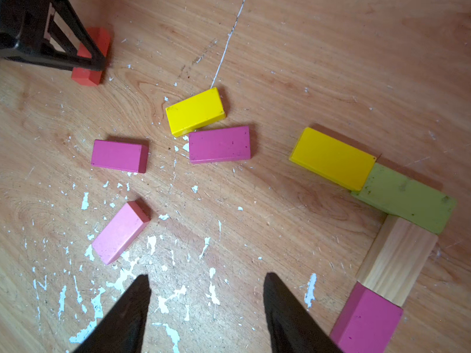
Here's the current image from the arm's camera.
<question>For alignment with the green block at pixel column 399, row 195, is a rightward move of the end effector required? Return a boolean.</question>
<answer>True</answer>
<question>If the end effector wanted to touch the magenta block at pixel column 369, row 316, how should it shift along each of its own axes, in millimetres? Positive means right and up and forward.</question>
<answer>130, -80, 33</answer>
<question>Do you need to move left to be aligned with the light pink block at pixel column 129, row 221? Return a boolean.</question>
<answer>True</answer>
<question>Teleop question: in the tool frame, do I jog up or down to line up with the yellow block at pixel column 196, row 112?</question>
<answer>up</answer>
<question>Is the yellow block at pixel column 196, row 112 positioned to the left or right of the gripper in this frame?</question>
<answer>left</answer>
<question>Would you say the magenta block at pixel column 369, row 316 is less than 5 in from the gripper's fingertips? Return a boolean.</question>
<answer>False</answer>
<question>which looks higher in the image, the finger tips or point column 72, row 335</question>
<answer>The finger tips</answer>
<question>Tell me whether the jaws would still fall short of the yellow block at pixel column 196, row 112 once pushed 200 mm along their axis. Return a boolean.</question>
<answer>False</answer>
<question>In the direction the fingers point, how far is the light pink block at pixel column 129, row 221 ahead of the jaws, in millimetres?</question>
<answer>105</answer>
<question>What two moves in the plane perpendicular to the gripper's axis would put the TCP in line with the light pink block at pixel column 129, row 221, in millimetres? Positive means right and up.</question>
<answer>-85, -49</answer>
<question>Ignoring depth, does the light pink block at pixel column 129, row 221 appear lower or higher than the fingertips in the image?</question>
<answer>Higher</answer>
